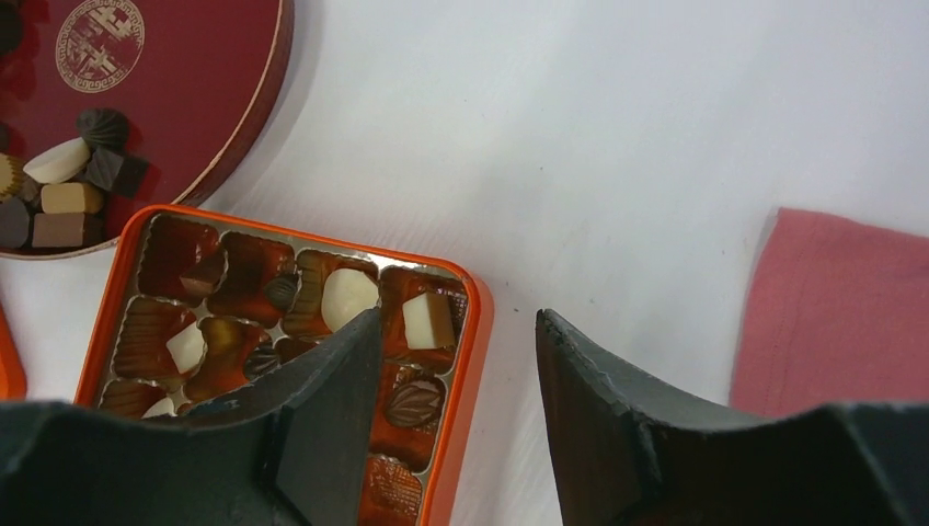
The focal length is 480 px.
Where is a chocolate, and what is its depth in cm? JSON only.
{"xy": [101, 121], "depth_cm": 29.1}
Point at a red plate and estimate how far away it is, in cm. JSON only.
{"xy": [175, 60], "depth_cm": 30.4}
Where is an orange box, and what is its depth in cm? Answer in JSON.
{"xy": [394, 284], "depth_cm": 23.1}
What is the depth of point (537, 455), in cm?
24.0
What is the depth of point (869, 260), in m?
0.217
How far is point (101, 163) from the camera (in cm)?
28.6
